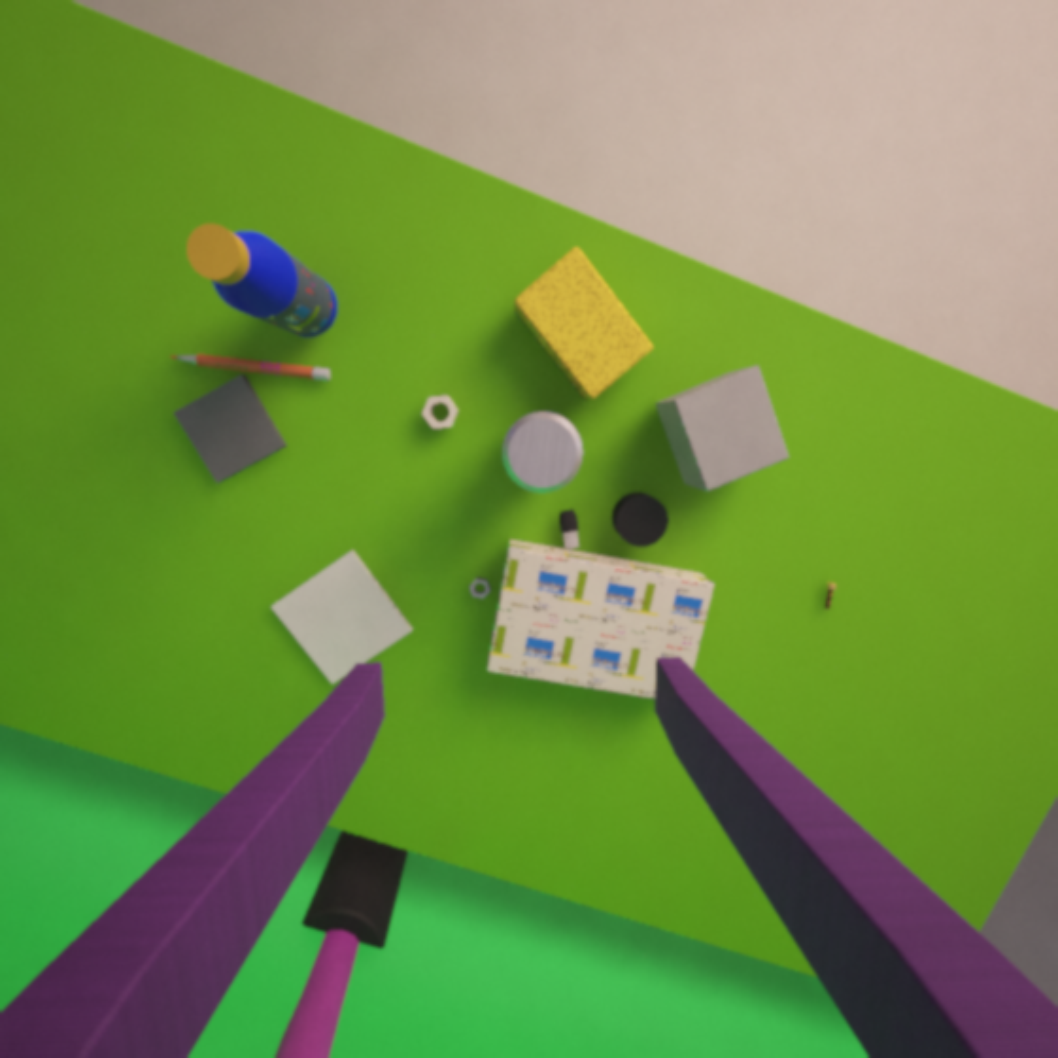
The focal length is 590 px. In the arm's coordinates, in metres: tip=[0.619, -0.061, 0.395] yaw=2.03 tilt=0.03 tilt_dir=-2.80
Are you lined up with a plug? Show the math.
Plug: at (569, 528)
Where the gripper would land: (515, 494)
Gap right in the image ≈ 0.047 m
Gap up in the image ≈ -0.029 m
Image right, in the arm's axes = (cos(yaw), sin(yaw)) = (cos(2.03), sin(2.03)) = (-0.443, 0.896)
Image up, in the arm's axes = (-sin(yaw), cos(yaw)) = (-0.896, -0.443)
Move = gap right × image right + gap up × image up = 0.047 × (-0.443, 0.896) + (-0.029) × (-0.896, -0.443) = (0.005, 0.055) m
New position = tip + move = (0.619, -0.061) + (0.005, 0.055) = (0.624, -0.006) m
Length of the move = √(0.005² + 0.055²) = 0.055 m
Lined up (within 0.02 m)? 0.055 ≥ 0.02, so no
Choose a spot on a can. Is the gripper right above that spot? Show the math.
Can: at (543, 452)
Where the gripper would land: (515, 494)
Gap right in the image ≈ 0.019 m
Gap up in the image ≈ 0.043 m
Image right, in the arm's axes = (cos(yaw), sin(yaw)) = (cos(2.03), sin(2.03)) = (-0.443, 0.896)
Image up, in the arm's axes = (-sin(yaw), cos(yaw)) = (-0.896, -0.443)
Move = gap right × image right + gap up × image up = 0.019 × (-0.443, 0.896) + 0.043 × (-0.896, -0.443) = (-0.047, -0.002) m
New position = tip + move = (0.619, -0.061) + (-0.047, -0.002) = (0.572, -0.063) m
Length of the move = √((-0.047)² + (-0.002)²) = 0.047 m
Lined up (within 0.02 m)? 0.047 ≥ 0.02, so no
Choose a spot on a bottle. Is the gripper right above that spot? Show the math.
Bottle: at (263, 280)
Where the gripper would land: (515, 494)
Gap right in the image ≈ -0.156 m
Gap up in the image ≈ 0.151 m
Image right, in the arm's axes = (cos(yaw), sin(yaw)) = (cos(2.03), sin(2.03)) = (-0.443, 0.896)
Image up, in the arm's axes = (-sin(yaw), cos(yaw)) = (-0.896, -0.443)
Move = gap right × image right + gap up × image up = -0.156 × (-0.443, 0.896) + 0.151 × (-0.896, -0.443) = (-0.066, -0.207) m
New position = tip + move = (0.619, -0.061) + (-0.066, -0.207) = (0.553, -0.268) m
Length of the move = √((-0.066)² + (-0.207)²) = 0.217 m
Lined up (within 0.02 m)? 0.217 ≥ 0.02, so no
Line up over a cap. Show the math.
Cap: at (639, 518)
Where the gripper would land: (515, 494)
Gap right in the image ≈ 0.106 m
Gap up in the image ≈ -0.019 m
Image right, in the arm's axes = (cos(yaw), sin(yaw)) = (cos(2.03), sin(2.03)) = (-0.443, 0.896)
Image up, in the arm's axes = (-sin(yaw), cos(yaw)) = (-0.896, -0.443)
Move = gap right × image right + gap up × image up = 0.106 × (-0.443, 0.896) + (-0.019) × (-0.896, -0.443) = (-0.030, 0.103) m
New position = tip + move = (0.619, -0.061) + (-0.030, 0.103) = (0.589, 0.042) m
Length of the move = √((-0.030)² + 0.103²) = 0.107 m
Lined up before moving (within 0.02 m)? 0.107 ≥ 0.02, so no
